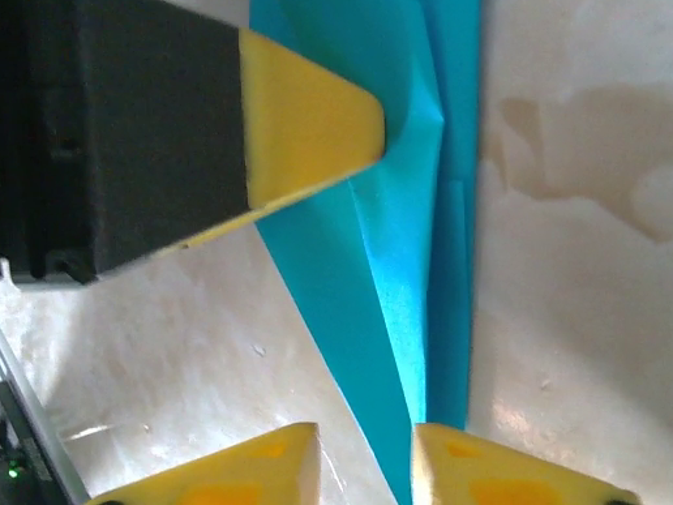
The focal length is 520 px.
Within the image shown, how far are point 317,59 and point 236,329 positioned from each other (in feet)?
0.34

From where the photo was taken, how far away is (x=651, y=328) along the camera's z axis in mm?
98

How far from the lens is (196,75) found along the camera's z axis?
0.335 feet

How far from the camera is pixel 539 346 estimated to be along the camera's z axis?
11.5cm

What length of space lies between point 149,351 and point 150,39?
18.1 centimetres

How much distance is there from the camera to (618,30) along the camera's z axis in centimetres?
9.9

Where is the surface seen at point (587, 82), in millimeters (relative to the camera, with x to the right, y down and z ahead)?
(53, -36, 104)

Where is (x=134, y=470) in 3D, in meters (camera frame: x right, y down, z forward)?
(-0.104, 0.113, 0.268)

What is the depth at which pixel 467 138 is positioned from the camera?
0.12m

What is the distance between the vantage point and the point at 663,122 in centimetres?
9.5

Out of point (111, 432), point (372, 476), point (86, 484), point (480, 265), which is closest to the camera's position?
point (480, 265)

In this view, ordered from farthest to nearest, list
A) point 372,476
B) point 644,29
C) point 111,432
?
point 111,432 > point 372,476 > point 644,29

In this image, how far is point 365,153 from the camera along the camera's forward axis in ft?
0.40

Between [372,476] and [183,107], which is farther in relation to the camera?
[372,476]

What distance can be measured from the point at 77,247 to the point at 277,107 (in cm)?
5.4

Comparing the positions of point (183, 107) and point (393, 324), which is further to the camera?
point (393, 324)

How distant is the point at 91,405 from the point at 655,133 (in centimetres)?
31.3

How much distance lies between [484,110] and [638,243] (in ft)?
0.15

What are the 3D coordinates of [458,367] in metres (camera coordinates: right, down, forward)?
(0.031, 0.029, 0.128)

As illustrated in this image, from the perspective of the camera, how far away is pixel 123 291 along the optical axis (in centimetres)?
26.6

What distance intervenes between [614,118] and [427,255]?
5.2 centimetres

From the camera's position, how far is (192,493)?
6.9 cm

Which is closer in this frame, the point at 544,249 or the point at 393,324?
the point at 544,249
